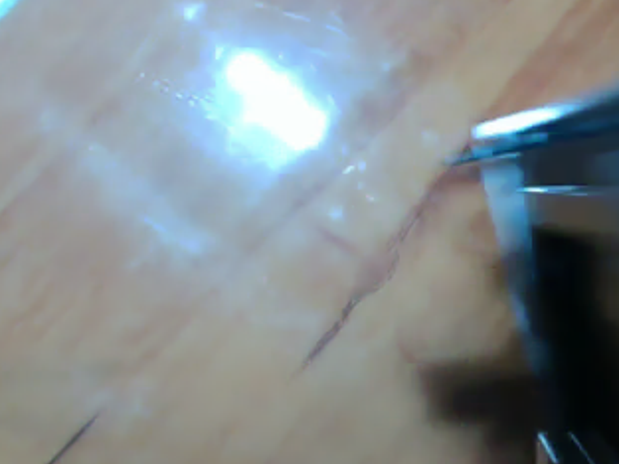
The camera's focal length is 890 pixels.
How far is the surface at 362,204 from me, looking through this camera? I need it in inches. No need to be exact. Number only. 18
Under 40 inches from the camera, the surface at 325,14? yep
What is the distance between the camera and the surface at 525,401? I need it in inches. No need to be exact. Number only. 18
What depth does the camera see the surface at 349,182 at? I need it in inches. No need to be exact. Number only. 18
